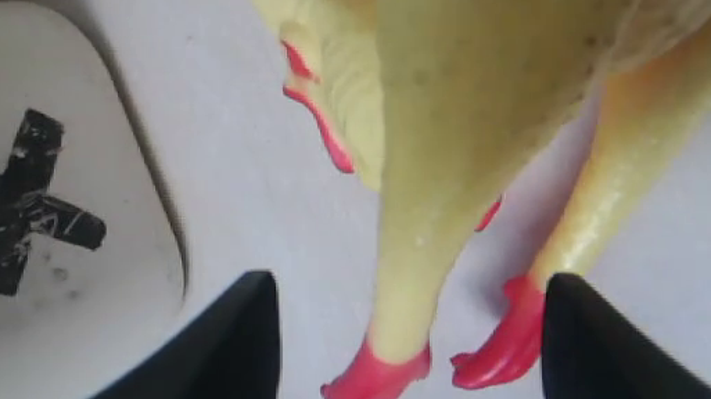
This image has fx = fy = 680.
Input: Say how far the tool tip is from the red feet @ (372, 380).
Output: 4.0 cm
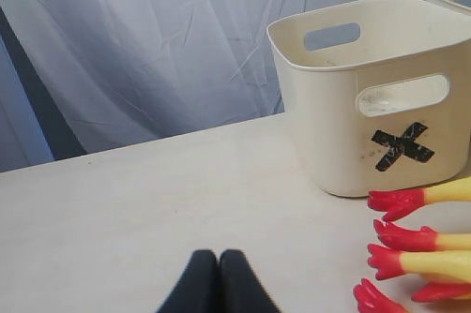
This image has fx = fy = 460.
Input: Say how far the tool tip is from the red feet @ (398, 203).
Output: 24.1 cm
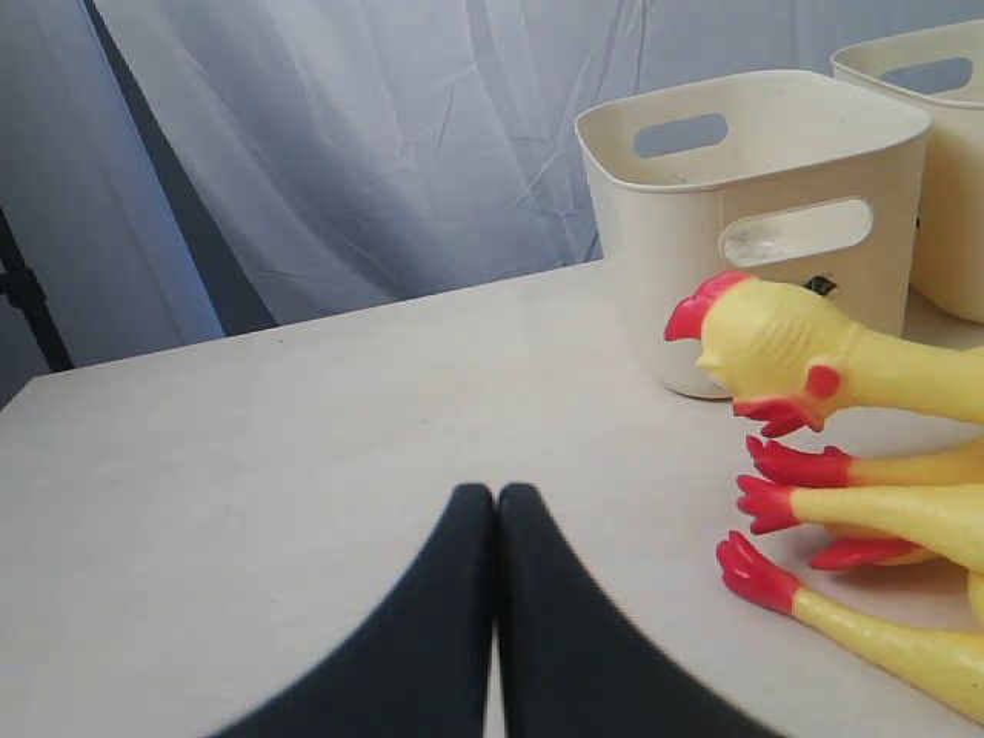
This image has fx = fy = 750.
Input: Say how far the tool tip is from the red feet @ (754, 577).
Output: 24.0 cm
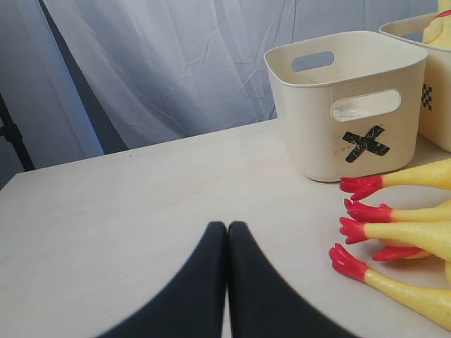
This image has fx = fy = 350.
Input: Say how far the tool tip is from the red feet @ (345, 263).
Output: 24.0 cm
